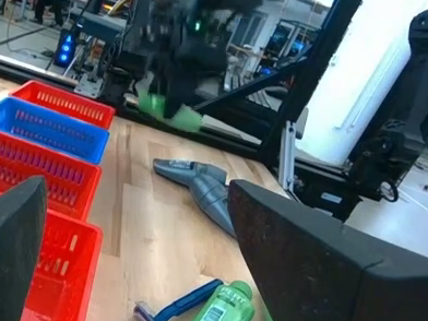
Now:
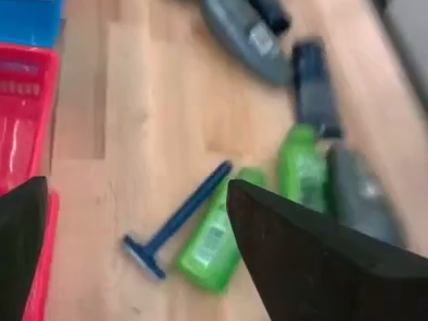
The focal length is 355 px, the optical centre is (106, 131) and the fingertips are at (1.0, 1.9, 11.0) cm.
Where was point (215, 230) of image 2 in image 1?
[216, 309]
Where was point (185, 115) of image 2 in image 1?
[180, 244]
